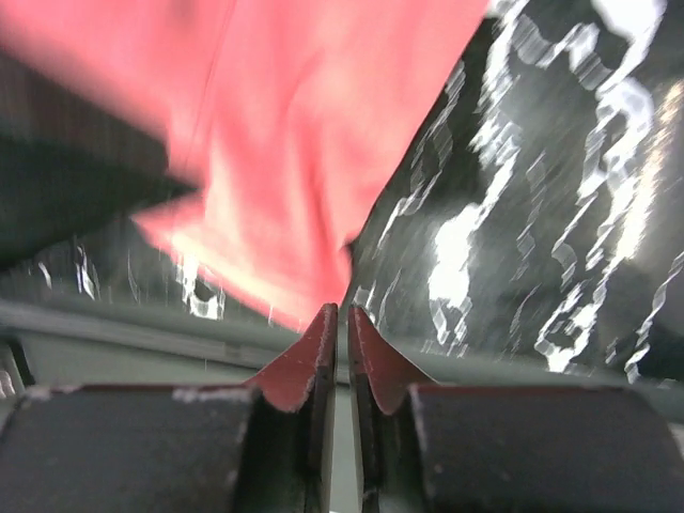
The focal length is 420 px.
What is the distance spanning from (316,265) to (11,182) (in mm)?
128

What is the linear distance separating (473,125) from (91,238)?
23.7cm

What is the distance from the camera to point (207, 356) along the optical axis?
285 mm

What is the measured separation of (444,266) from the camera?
8.67 inches

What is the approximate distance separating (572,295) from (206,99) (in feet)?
0.67

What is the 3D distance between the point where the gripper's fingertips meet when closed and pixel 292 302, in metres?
0.07

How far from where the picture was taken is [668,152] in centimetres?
17.8

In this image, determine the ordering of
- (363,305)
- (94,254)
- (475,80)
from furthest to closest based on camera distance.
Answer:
(94,254), (363,305), (475,80)

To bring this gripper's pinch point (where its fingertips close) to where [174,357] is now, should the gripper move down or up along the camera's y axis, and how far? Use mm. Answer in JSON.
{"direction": "down", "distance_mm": 48}

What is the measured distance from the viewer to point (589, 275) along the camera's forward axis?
0.21 metres

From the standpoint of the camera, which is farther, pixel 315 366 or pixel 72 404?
pixel 315 366

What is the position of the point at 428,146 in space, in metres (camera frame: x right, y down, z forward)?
(0.039, -0.054, 0.198)

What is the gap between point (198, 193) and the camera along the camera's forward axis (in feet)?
0.49

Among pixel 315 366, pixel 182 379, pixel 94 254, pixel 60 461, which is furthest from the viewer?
pixel 182 379

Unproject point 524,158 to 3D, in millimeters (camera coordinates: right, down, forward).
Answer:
(82, -47, 191)

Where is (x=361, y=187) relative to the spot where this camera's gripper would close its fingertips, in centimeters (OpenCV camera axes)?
(0.9, -5.4, 4.8)

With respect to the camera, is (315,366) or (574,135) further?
(574,135)

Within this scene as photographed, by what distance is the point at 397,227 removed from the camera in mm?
217

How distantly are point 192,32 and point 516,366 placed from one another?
23.9 cm

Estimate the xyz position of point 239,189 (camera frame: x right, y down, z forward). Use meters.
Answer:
(-0.053, -0.035, 0.208)

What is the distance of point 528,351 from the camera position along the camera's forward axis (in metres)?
0.23

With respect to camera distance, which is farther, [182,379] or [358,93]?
[182,379]

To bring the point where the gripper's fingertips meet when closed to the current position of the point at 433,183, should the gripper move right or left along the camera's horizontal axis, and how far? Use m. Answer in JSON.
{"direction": "right", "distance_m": 0.044}

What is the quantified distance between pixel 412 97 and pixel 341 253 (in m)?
0.08

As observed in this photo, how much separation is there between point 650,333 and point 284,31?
229 mm

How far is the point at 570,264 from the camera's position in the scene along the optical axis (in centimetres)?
20.6

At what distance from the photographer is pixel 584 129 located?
0.18 m
